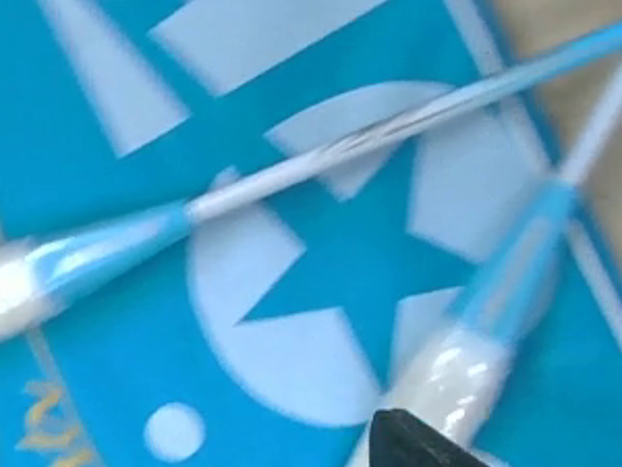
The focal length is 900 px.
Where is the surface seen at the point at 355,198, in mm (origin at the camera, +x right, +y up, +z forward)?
(12, 9, 260)

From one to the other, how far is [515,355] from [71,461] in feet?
0.464

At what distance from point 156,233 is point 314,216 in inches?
1.78

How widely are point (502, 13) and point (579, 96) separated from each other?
0.100 feet

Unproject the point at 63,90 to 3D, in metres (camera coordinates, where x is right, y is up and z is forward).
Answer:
(-0.075, 0.043, 0.270)

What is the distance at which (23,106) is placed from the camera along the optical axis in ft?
0.893

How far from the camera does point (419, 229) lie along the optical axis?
0.258 m

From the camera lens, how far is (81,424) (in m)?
0.279

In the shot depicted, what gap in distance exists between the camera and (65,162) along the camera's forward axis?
0.893 feet

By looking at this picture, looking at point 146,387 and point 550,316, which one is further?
point 146,387

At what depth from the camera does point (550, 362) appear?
25.6 centimetres

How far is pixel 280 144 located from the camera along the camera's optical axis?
0.853 ft

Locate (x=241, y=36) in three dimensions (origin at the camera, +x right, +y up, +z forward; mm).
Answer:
(-20, 54, 257)

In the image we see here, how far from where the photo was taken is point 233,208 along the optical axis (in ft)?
0.870

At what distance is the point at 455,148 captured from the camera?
0.254 meters

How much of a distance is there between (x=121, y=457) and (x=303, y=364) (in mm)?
68

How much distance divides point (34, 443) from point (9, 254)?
2.69 inches

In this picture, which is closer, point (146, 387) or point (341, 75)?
point (341, 75)

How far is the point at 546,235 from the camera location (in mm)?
245
